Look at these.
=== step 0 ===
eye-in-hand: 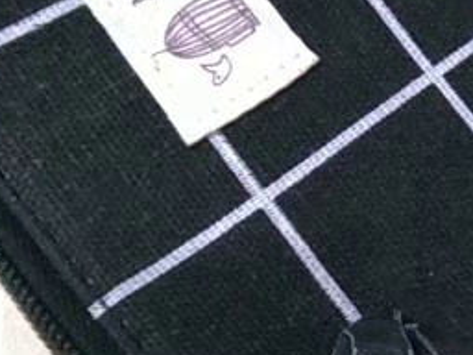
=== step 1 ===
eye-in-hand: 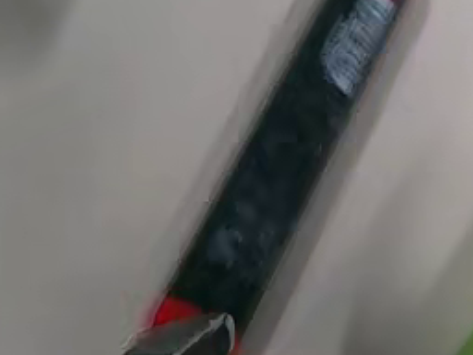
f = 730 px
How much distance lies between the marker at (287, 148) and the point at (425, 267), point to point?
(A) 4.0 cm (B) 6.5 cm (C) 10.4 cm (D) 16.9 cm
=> A
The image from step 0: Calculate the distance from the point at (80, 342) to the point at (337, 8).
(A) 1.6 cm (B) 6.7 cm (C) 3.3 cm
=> B
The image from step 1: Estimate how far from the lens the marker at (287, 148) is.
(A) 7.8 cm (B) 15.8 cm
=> B
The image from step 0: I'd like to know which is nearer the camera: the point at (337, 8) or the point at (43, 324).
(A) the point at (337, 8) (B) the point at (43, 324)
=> B
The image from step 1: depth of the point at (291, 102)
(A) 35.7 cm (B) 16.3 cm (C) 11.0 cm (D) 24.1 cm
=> B
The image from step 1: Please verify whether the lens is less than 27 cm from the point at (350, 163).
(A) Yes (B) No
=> A
